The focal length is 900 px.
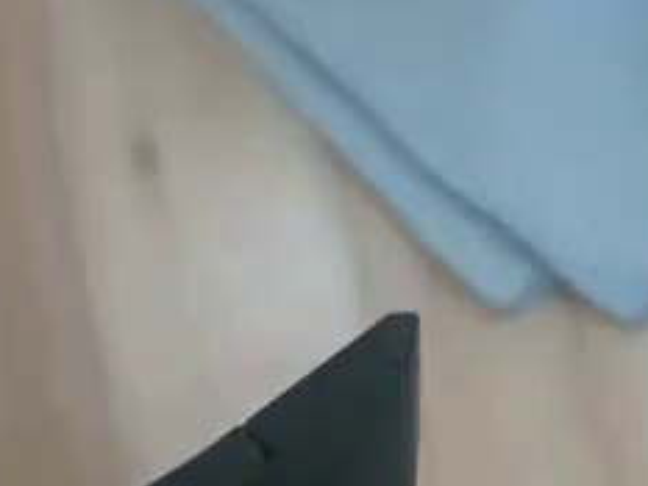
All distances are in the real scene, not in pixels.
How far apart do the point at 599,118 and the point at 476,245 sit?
0.07 meters

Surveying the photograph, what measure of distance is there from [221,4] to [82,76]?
48 mm

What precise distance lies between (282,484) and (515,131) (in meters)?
0.25

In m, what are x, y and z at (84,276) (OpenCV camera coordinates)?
(-0.065, 0.009, 0.265)

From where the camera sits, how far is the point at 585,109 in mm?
313

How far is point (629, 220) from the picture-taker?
30.8 centimetres

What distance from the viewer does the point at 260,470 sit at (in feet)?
0.22

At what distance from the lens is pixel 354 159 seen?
0.29 metres

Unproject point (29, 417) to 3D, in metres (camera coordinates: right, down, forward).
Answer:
(-0.076, 0.046, 0.255)

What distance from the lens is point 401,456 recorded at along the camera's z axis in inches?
3.64

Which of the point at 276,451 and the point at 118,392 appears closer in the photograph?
the point at 276,451

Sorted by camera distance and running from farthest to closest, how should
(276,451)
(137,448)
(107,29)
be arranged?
(107,29)
(137,448)
(276,451)

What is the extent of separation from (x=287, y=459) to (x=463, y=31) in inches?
10.19

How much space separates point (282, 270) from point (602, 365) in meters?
0.11

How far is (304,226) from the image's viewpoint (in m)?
0.28

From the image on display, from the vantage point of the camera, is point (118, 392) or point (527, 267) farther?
point (527, 267)

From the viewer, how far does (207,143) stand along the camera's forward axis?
280mm

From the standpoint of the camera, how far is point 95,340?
0.860ft

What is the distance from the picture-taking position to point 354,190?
0.29m

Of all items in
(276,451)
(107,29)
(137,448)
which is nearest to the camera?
(276,451)

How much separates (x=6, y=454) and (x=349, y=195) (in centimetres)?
11.8

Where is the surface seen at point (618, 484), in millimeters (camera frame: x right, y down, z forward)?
(97, 79, 288)

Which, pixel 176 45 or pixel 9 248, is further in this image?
pixel 176 45
